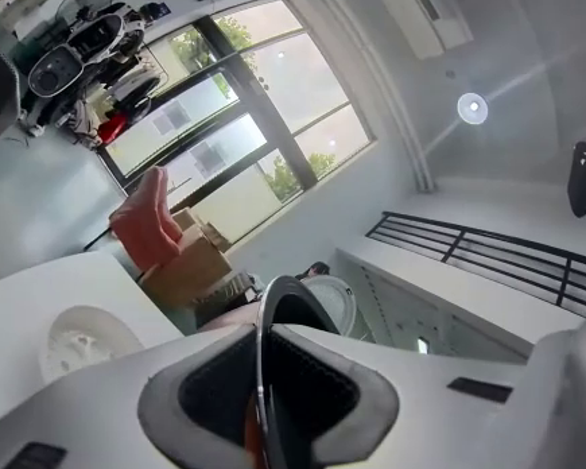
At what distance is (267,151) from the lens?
10.231 feet

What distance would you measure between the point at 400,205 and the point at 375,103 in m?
2.138

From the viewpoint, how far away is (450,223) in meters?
2.922

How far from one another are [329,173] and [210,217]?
86.69 inches

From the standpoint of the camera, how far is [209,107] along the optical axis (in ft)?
8.462

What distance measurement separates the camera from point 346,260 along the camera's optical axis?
388.5cm

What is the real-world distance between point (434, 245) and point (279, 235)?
7.892 ft

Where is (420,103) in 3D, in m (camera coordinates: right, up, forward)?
(2.522, 2.441, 3.212)

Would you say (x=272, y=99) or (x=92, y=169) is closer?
(x=92, y=169)

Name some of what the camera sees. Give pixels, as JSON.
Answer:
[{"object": "white round steamer tray", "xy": [85, 344]}]

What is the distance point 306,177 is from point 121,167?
2.967 meters

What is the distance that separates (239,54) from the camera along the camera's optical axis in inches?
98.15

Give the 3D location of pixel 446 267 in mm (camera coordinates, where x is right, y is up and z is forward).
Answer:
(1900, -412, 2256)

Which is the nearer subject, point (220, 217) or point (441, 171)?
point (220, 217)

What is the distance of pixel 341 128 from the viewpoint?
11.884ft

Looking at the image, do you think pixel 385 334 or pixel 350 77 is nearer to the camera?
pixel 350 77

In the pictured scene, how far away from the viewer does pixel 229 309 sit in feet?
7.057

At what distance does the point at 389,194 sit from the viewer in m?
4.052
